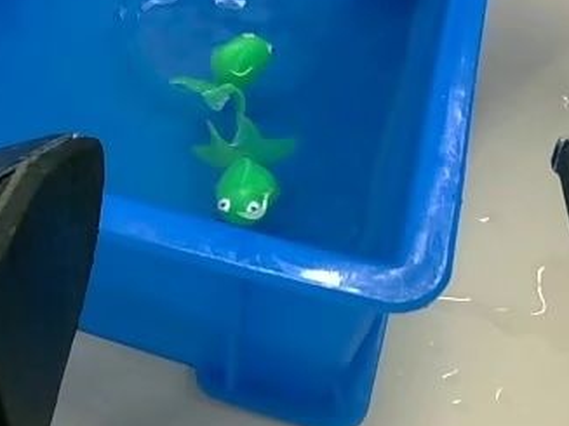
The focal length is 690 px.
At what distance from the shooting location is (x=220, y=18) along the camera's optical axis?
10.31 inches

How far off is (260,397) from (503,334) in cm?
7.8

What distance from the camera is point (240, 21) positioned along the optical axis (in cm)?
26.2

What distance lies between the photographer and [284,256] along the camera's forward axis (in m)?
0.13

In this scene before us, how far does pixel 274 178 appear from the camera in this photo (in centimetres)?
21.7

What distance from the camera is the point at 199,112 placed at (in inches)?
9.12

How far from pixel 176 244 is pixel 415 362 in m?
0.10

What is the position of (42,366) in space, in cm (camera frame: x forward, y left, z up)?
(7.2, 2.5, -1.6)

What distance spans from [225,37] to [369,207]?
0.09 m

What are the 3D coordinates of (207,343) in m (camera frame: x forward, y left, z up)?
(0.180, 0.020, -0.034)

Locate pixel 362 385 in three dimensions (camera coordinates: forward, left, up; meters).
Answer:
(0.187, -0.021, -0.047)

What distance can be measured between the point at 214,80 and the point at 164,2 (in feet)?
0.16

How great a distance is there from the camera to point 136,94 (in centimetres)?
23.4

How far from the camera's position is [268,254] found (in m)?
0.13

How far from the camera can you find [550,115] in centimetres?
27.2

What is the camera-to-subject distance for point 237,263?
0.13 meters
